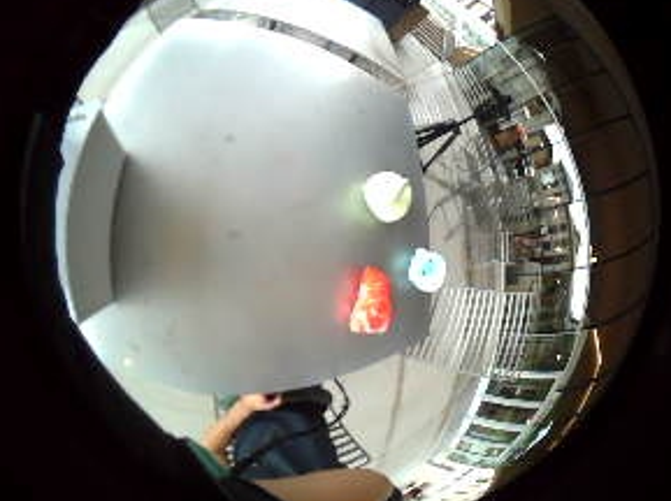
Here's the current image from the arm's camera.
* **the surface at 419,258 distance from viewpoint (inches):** 19.9
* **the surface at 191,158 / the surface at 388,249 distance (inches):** 20.8
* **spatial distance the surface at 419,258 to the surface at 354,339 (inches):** 11.9
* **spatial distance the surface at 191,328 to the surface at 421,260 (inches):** 23.5
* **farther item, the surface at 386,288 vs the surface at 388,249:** surface at 388,249
